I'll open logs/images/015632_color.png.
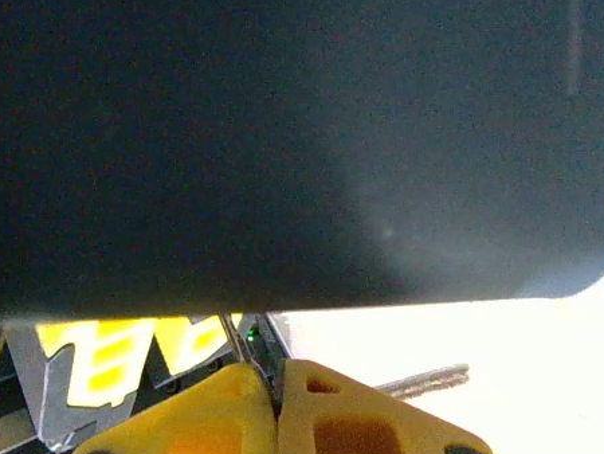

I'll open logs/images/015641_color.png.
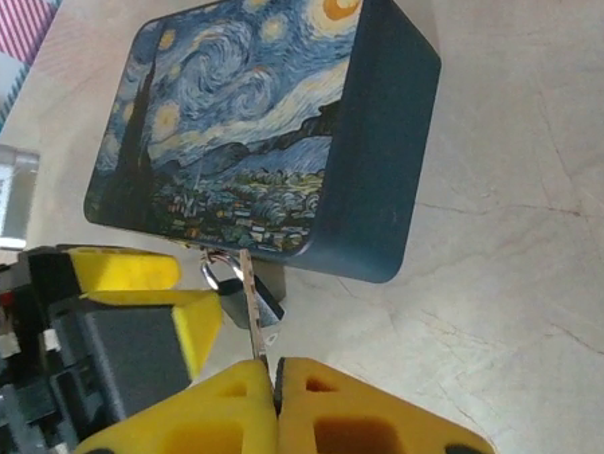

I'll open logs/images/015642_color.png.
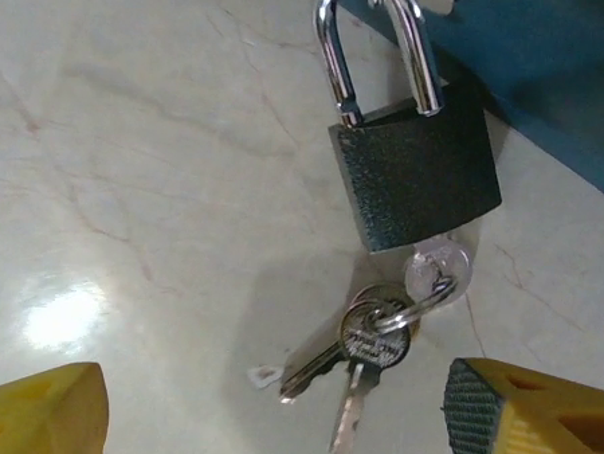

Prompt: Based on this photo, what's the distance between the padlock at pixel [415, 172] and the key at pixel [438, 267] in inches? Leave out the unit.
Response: 1.0

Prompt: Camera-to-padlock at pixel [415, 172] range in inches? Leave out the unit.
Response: 4.3

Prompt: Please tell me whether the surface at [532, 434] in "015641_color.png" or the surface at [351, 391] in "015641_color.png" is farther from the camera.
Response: surface at [532, 434] in "015641_color.png"

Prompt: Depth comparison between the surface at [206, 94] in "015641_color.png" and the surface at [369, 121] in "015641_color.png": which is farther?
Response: surface at [206, 94] in "015641_color.png"

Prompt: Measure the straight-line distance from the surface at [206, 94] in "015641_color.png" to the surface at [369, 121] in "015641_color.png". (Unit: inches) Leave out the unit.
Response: 3.5

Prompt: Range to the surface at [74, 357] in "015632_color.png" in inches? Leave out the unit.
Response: 4.4

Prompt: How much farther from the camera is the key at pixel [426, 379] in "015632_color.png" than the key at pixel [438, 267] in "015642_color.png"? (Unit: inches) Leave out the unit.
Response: 2.2

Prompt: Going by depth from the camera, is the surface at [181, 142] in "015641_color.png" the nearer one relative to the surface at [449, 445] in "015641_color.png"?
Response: no

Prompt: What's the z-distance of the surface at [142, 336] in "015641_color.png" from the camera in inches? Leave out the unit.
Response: 8.2

